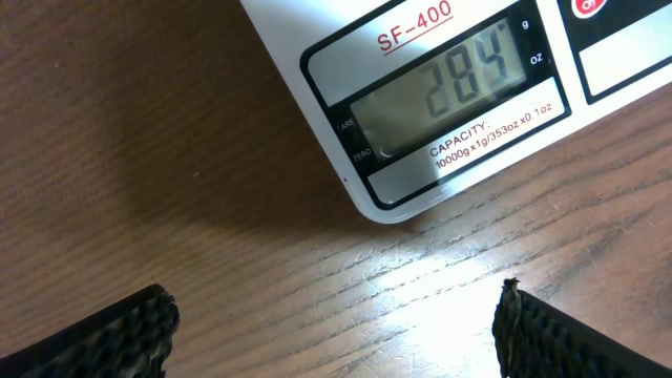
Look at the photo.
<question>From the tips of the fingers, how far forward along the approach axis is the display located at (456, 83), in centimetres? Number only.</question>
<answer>3.5</answer>
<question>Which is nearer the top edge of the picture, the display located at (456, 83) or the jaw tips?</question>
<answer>the display located at (456, 83)</answer>
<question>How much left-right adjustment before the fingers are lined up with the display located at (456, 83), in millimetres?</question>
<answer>right: 37</answer>
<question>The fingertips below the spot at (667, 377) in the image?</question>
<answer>no</answer>
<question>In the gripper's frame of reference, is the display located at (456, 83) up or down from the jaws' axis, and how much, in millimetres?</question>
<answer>up: 56</answer>
